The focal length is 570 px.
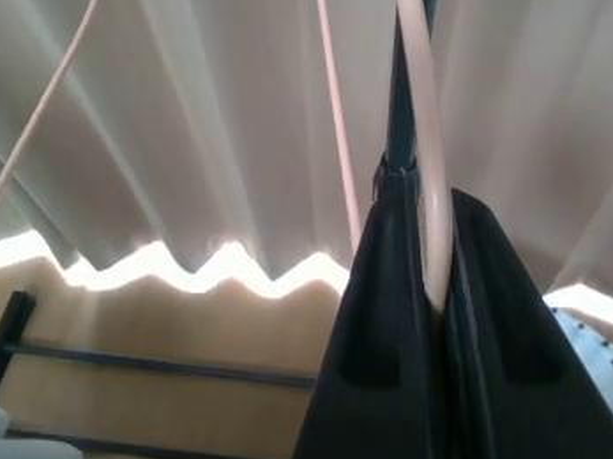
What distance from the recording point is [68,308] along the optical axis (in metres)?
1.18

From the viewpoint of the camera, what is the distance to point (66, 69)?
75.6 cm

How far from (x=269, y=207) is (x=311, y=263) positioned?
0.16 meters

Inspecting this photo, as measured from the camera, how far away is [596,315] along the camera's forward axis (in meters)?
1.10

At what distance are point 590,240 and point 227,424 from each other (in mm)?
735

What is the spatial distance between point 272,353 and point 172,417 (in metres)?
0.21

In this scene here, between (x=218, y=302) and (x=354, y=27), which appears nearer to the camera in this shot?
(x=354, y=27)

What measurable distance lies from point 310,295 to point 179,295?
0.842ft

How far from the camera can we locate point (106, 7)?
0.70m

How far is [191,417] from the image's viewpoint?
3.521 ft

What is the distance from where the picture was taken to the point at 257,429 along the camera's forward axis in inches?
41.41

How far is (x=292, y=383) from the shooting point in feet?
3.54

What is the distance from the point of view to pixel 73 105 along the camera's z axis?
2.796 ft

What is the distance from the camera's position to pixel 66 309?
1.18m

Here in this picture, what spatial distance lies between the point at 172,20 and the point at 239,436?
0.71 metres

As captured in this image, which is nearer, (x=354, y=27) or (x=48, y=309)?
(x=354, y=27)

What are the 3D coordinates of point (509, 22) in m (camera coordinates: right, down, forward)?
(0.240, -0.247, 0.653)

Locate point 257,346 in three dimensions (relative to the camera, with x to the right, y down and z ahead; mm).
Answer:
(-92, 224, 1118)

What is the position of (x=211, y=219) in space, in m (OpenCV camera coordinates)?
(-0.181, -0.019, 1.145)

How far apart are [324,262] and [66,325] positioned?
507 mm
